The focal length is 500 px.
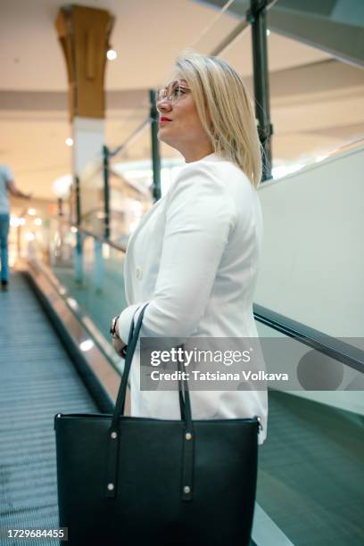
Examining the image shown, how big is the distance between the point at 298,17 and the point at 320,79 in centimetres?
266

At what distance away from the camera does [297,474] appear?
2.07 metres

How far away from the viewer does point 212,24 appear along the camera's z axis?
134 inches

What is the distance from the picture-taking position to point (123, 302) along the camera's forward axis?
3.93 meters

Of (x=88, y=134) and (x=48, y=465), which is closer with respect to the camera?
(x=48, y=465)

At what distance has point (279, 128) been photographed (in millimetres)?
5828

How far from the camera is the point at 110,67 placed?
1280 cm

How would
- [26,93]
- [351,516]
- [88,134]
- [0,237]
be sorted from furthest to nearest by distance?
[26,93] > [88,134] > [0,237] > [351,516]

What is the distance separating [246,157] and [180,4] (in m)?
9.79

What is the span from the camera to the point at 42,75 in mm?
13328

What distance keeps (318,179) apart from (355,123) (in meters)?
0.35

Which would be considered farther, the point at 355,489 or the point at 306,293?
the point at 306,293

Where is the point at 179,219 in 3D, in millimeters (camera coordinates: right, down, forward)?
(-4, -103, 947)

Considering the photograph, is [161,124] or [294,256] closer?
[161,124]

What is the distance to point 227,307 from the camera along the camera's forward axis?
103 centimetres

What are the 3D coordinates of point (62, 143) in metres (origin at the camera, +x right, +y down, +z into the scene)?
(-4.62, -5.00, 19.19)

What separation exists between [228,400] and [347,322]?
1.52 m

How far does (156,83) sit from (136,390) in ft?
46.5

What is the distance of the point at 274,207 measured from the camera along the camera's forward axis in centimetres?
286

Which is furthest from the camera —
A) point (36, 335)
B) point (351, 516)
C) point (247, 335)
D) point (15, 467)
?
point (36, 335)

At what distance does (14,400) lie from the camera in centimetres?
339

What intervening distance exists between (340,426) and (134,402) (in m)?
1.37

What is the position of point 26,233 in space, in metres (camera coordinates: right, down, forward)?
(-3.97, -1.01, 12.70)
